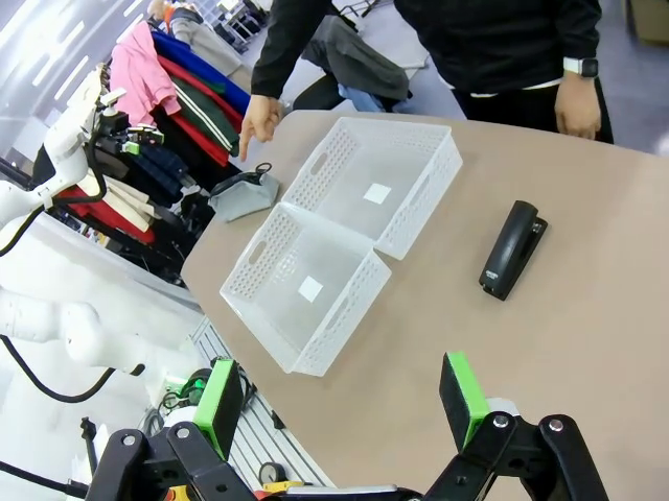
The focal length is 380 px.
Operator: If I'm looking through this camera, how far away is point (392, 188)?
Robot: about 65 cm
Operator: If I'm looking through this camera, how far away is point (345, 79)?
Robot: about 200 cm
Operator: If I'm looking through this camera, how far away is point (158, 147)?
Robot: about 179 cm
